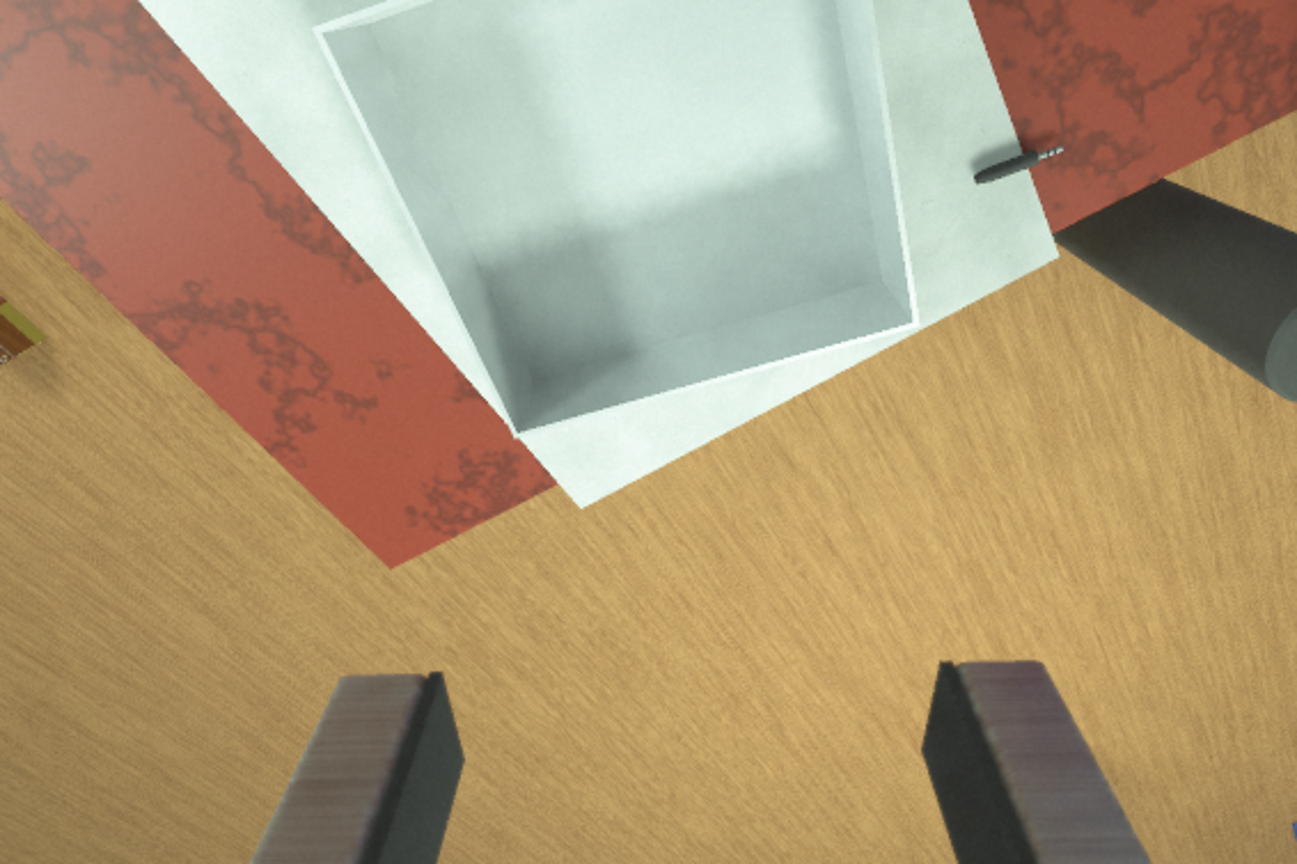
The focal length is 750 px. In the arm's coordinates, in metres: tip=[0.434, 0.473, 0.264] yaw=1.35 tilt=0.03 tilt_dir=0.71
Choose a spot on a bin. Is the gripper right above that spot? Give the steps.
Bin: pixel (647, 145)
Where the gripper would land: (663, 175)
Error right in the image ~ -0.008 m
Error up in the image ~ 0.017 m
Image right, in the arm's axes = (cos(yaw), sin(yaw)) = (cos(1.35), sin(1.35)) = (0.219, 0.976)
Image up, in the arm's axes = (-sin(yaw), cos(yaw)) = (-0.976, 0.219)
Move = error right * image right + error up * image up = -0.008 * (0.219, 0.976) + 0.017 * (-0.976, 0.219) = (-0.018, -0.004) m
Goal = tip + move = (0.434, 0.473) + (-0.018, -0.004) = (0.416, 0.469) m
Distance to move = sqrt((-0.018)**2 + (-0.004)**2) = 0.018 m
Lined up (within 0.02 m)? 0.018 < 0.02, so yes
